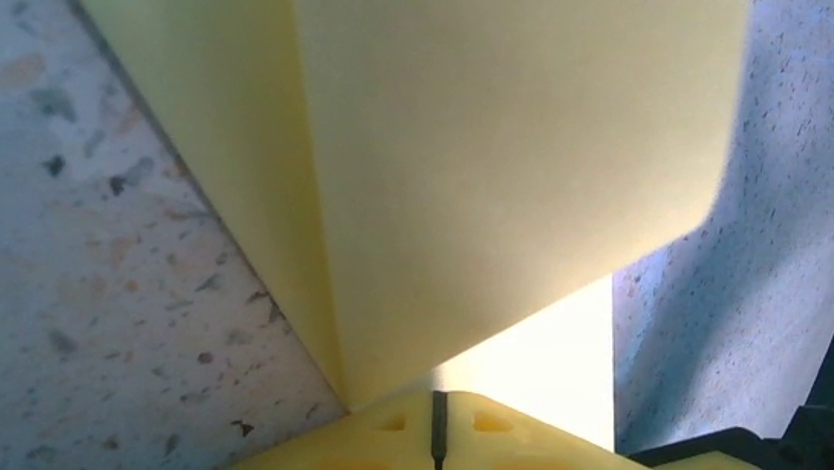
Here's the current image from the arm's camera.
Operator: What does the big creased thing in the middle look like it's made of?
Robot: paper or thin card
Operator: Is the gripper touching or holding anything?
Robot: can't tell, but its tip is right by the yellow sheet
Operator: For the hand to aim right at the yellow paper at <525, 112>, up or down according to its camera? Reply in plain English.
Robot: Up from the camera's view.
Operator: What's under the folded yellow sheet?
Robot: a speckled surface
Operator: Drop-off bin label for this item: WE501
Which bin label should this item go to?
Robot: It should go to bin WE501.
